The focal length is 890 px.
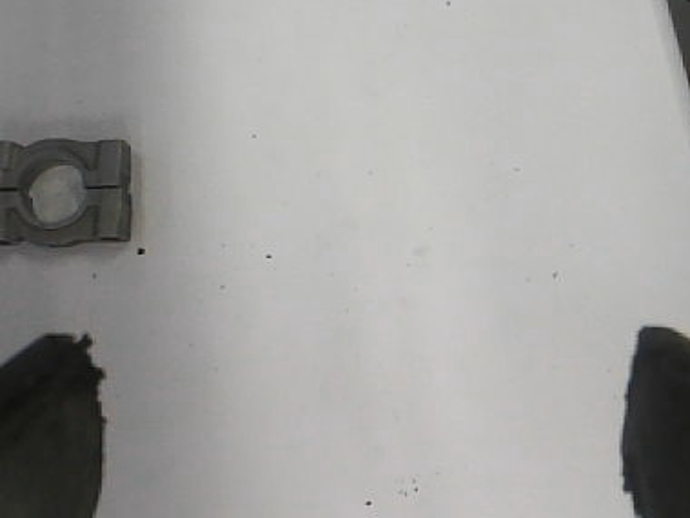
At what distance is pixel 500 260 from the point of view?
0.323m

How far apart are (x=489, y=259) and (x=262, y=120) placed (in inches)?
3.98

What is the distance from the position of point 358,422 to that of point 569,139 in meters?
0.129

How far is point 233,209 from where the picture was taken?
0.334 metres

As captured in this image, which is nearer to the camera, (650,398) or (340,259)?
(650,398)

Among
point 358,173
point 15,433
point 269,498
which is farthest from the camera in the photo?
point 358,173

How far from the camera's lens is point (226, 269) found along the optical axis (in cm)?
32.9

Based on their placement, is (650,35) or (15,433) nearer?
(15,433)

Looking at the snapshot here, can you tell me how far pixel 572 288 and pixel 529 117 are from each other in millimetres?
66

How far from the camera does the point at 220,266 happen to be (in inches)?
12.99

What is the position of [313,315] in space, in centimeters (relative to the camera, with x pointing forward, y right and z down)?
(32.4, -1.1, 2.0)

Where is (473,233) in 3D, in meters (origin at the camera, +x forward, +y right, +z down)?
(0.325, 0.047, -0.009)

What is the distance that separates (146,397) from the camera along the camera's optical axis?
322mm

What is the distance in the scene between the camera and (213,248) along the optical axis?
0.332 m

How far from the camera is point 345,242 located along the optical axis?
328 mm

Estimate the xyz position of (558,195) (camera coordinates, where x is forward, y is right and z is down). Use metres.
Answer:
(0.325, 0.078, -0.023)

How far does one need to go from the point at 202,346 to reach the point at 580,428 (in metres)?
0.135

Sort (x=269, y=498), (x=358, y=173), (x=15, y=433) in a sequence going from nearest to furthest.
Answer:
(x=15, y=433) → (x=269, y=498) → (x=358, y=173)

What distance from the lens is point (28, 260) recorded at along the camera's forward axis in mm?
335

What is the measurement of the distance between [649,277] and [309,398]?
12.7 cm

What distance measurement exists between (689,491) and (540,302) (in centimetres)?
22.4

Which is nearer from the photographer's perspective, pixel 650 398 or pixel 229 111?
pixel 650 398

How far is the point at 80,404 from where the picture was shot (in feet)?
0.343
